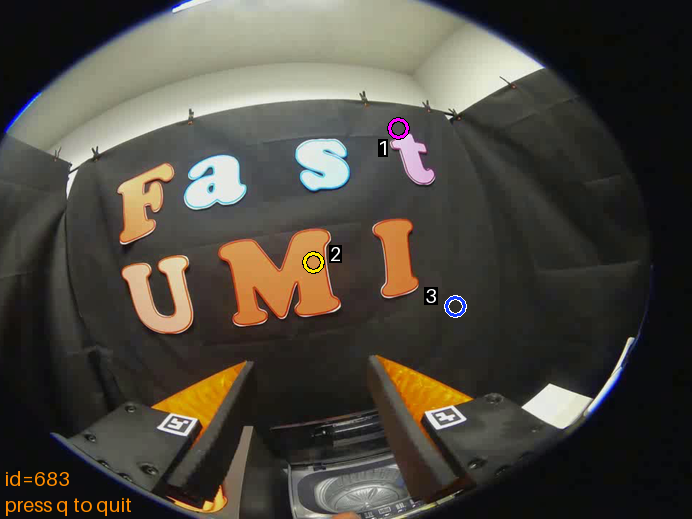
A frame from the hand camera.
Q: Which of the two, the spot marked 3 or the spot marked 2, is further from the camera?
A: Probably the spot marked 3.
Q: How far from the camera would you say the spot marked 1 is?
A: It's about 954 mm away.
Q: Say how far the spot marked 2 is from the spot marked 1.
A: Roughly 861 mm.
